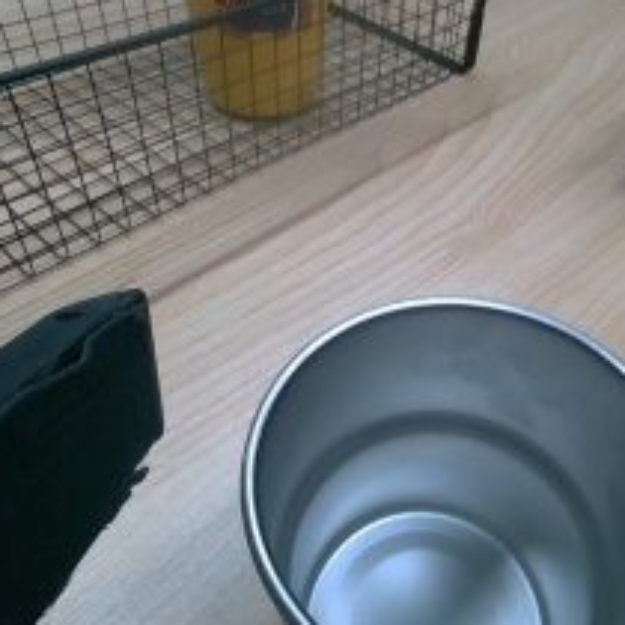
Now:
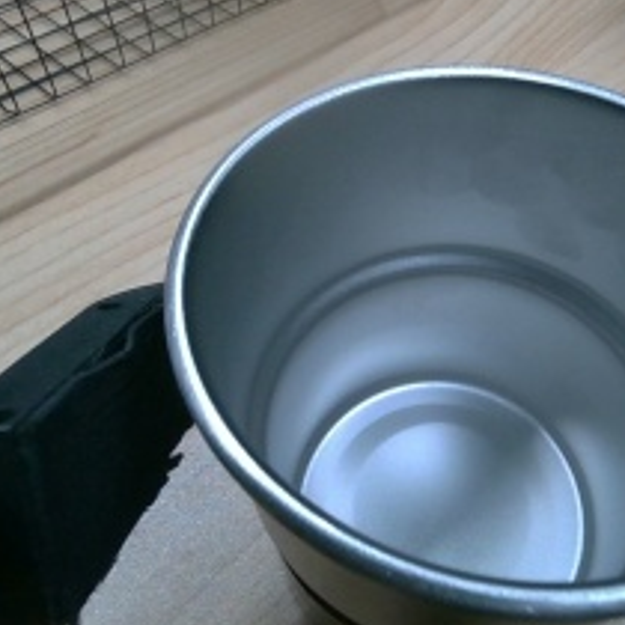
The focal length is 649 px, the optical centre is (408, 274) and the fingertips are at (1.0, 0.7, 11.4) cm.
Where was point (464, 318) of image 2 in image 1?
[447, 464]
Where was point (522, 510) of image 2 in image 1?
[490, 624]
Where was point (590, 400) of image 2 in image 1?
[547, 536]
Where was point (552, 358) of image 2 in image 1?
[516, 500]
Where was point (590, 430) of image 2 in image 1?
[547, 560]
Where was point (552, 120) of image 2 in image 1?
[511, 335]
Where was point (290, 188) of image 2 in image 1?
[317, 385]
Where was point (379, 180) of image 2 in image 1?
[382, 369]
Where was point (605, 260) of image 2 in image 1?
[555, 431]
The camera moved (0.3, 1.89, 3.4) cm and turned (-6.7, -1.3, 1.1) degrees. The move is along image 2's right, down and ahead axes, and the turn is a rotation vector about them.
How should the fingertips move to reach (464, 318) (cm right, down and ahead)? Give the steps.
Same point in image 1: (447, 464)
Lens distortion: small
With the camera's turn undone = (447, 464) rotated by (6.7, 1.3, -1.1) degrees = (463, 383)
Disparity in y = 383 - 318 = 65 px
Pixels from centre = 383 - 274 = 109 px
Depth = (focal length × move down - pixels from centre × move ahead) / disparity = (649 × 1.89 - 109 × 3.4) / 65 = (1226.61 - 370.6) / 65 = 856.01 / 65 = 13.2 cm
Right of the camera = (x - centre x) × depth / focal length = (464 - 408) × 13.2 / 649 = 1.1 cm
Down from the camera = (y - centre y) × depth / focal length = (318 - 274) × 13.2 / 649 = 0.9 cm
Offset = (right, down, depth) - fingertips = (1.1, 0.9, 13.2) - (1.0, 0.7, 11.4) = (0.1, 0.2, 1.8) cm
Between the fingers? no
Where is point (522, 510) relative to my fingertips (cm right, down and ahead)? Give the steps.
Same point in image 1: (490, 624)
Lens distortion: small, but the shift is too small to rely on once the turn is undone
Depth ≈ 13.2 cm
Right of the camera = (x - centre x) × depth / focal length = (522 - 408) × 13.2 / 649 = 2.3 cm
Down from the camera = (y - centre y) × depth / focal length = (510 - 274) × 13.2 / 649 = 4.8 cm
Offset = (right, down, depth) - fingertips = (2.3, 4.8, 13.2) - (1.0, 0.7, 11.4) = (1.3, 4.1, 1.8) cm
Between the fingers? no
